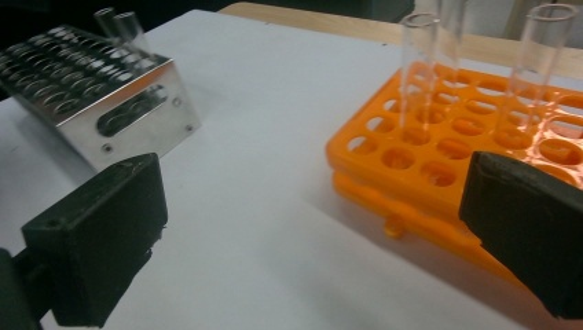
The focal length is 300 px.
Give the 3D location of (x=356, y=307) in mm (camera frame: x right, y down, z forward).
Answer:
(36, 79, 165)

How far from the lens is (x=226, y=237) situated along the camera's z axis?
20.9 cm

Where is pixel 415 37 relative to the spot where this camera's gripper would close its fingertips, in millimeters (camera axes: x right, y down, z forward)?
(48, -65, 24)

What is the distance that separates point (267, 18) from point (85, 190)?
537mm

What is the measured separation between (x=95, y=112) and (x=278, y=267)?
17.7 cm

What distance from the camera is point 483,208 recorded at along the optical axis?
0.077m

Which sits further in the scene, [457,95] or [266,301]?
[457,95]

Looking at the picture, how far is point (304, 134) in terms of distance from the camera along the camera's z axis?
27.2 cm

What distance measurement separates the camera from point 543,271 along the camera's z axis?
6.5 centimetres

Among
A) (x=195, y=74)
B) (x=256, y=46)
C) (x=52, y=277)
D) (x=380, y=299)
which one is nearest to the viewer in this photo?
(x=52, y=277)

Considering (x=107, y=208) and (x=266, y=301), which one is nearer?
(x=107, y=208)

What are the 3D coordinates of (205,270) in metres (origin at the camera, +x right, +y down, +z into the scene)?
(-0.056, 0.069, 0.194)

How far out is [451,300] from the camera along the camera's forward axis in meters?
0.159

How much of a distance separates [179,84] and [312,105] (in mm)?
127

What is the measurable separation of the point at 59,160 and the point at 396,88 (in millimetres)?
327

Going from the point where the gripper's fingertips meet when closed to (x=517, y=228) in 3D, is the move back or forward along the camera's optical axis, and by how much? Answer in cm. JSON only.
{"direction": "back", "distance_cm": 4.3}

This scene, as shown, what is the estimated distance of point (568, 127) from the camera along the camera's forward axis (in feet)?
0.557

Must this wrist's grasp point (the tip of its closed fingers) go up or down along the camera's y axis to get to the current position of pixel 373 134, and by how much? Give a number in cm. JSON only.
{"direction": "up", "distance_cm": 2.6}

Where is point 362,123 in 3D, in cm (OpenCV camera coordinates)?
(4.6, -2.7, 19.5)

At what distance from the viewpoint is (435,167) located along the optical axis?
162 mm

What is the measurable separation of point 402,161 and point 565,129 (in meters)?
0.093

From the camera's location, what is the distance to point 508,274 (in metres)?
0.151

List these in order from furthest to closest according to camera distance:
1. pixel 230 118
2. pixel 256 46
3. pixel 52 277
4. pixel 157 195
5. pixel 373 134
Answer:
pixel 256 46
pixel 230 118
pixel 373 134
pixel 157 195
pixel 52 277

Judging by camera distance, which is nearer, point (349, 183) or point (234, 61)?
point (349, 183)

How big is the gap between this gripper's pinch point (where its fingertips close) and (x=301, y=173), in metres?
0.127

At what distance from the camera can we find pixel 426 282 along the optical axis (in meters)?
0.167

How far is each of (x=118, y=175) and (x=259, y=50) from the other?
369 millimetres
